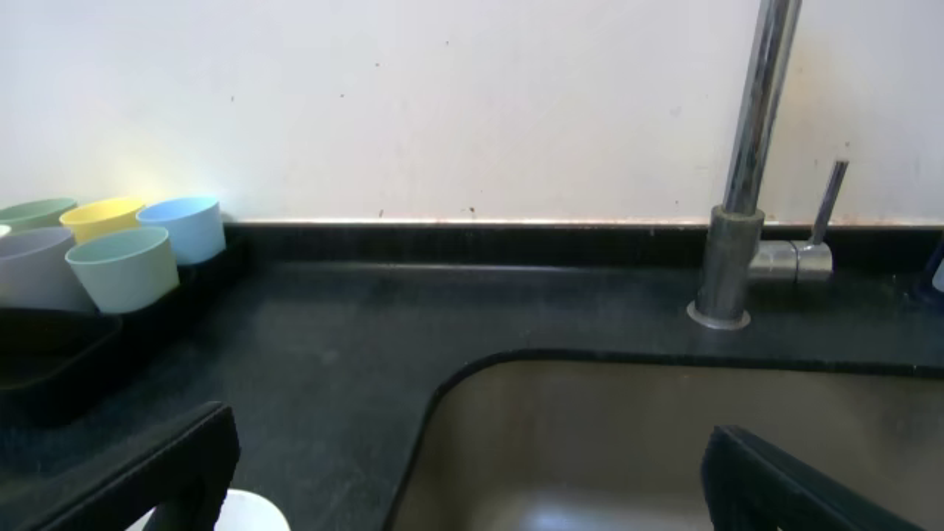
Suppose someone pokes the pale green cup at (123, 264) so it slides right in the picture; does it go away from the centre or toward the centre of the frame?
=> Toward the centre.
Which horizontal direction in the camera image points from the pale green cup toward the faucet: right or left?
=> Right.
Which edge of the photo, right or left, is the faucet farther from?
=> Left.
